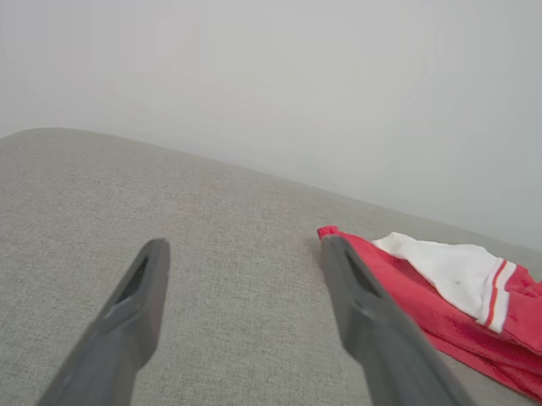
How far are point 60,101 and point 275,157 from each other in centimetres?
37.1

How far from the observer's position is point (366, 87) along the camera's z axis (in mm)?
607

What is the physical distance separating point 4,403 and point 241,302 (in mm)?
153

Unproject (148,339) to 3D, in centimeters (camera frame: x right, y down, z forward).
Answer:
(-2.6, 2.9, 8.1)

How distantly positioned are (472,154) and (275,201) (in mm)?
435

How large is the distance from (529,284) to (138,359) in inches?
12.76

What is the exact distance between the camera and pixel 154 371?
22.6cm

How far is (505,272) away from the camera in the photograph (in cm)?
31.2

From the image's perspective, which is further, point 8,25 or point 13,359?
point 8,25

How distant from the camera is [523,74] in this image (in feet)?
1.980

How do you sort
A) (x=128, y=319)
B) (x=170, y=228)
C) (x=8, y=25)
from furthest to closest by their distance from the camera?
(x=8, y=25)
(x=170, y=228)
(x=128, y=319)

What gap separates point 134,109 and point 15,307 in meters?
0.443

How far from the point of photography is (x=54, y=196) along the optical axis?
33.9 centimetres

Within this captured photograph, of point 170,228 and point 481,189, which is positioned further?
point 481,189

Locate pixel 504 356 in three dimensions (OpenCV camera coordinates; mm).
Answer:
(170, 112, 286)

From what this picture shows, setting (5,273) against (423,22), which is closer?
(5,273)

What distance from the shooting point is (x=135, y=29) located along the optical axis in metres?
0.549

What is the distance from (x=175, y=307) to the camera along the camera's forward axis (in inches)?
10.44

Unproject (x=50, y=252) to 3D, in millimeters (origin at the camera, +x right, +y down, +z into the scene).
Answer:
(-166, 38, 278)

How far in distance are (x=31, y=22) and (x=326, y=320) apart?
1.950 ft

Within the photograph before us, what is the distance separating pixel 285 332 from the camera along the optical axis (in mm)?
272

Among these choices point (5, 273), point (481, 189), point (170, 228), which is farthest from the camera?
point (481, 189)

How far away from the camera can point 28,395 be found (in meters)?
0.198
